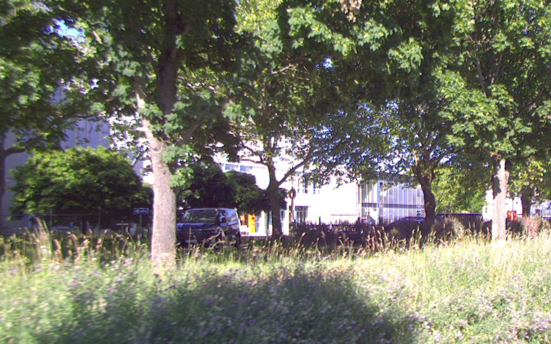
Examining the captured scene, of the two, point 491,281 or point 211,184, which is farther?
point 211,184

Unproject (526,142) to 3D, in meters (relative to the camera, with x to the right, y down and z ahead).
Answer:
(8.59, -1.02, 16.83)

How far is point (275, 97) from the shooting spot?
14.3 metres

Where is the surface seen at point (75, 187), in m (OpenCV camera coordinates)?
(-10.56, 0.90, 30.13)

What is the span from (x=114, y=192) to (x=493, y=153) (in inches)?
870

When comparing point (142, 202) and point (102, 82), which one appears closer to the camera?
point (102, 82)

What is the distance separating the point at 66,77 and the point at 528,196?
116 ft

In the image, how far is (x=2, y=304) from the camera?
472 centimetres

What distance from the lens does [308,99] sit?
1462cm

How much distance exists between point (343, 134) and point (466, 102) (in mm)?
10228

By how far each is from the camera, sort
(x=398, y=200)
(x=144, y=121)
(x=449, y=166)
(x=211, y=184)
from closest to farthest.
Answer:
1. (x=144, y=121)
2. (x=211, y=184)
3. (x=449, y=166)
4. (x=398, y=200)

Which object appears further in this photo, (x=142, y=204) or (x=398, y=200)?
(x=398, y=200)

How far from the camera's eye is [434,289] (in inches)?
267

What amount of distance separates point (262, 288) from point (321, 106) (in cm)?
890

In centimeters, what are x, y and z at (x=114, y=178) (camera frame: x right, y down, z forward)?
(-879, 40, 3098)

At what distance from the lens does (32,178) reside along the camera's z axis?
1197 inches

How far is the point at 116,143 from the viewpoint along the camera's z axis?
2322 cm

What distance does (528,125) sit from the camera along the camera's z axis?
16.1 m

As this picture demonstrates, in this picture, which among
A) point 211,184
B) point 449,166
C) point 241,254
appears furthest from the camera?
point 449,166

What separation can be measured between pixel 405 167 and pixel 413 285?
98.4ft

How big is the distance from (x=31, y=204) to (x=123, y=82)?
22872 mm

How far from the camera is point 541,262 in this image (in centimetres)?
652

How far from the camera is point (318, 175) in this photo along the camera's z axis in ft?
111
